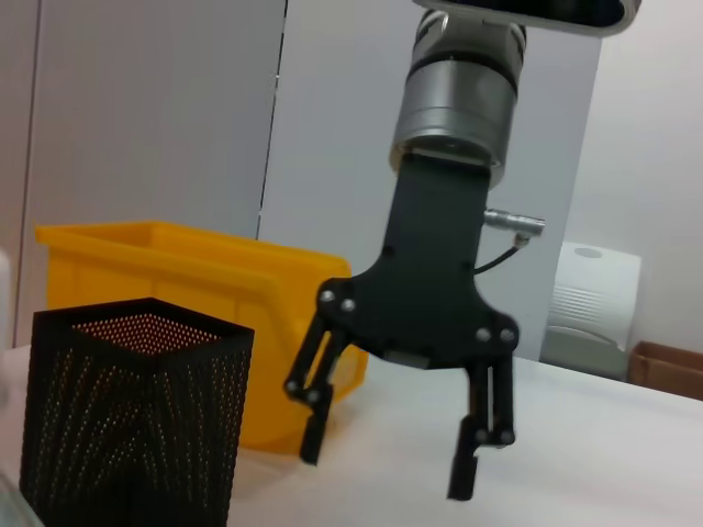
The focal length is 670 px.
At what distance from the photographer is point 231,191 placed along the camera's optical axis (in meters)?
0.840

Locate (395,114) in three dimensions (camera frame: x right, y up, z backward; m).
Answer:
(0.067, 0.195, -0.860)

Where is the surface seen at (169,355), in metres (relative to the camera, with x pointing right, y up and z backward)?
(-0.071, -0.036, -0.275)

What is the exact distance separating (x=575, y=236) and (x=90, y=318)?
2.675m

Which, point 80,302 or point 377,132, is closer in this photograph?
point 80,302

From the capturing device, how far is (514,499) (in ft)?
1.436

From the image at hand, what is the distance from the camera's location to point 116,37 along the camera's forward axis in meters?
0.611

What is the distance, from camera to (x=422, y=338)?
0.913 feet

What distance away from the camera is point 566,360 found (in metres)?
2.341

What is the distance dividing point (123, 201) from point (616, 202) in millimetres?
2448

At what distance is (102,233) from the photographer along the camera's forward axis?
20.48 inches

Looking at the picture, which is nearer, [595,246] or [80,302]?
[80,302]

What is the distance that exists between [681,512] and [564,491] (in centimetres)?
8.0

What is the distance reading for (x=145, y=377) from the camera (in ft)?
0.885

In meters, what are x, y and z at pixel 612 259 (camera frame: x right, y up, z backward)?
(1.057, 0.028, -2.658)

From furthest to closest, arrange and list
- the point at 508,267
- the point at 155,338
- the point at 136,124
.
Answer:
the point at 508,267 > the point at 136,124 > the point at 155,338

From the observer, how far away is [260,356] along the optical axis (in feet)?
1.395

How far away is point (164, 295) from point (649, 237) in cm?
262.7

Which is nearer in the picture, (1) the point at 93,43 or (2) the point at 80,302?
(2) the point at 80,302

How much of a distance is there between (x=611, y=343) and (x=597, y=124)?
0.870 meters

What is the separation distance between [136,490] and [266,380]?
15.4 cm

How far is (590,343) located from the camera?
2.583 m

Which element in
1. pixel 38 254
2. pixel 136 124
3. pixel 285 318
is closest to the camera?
pixel 285 318
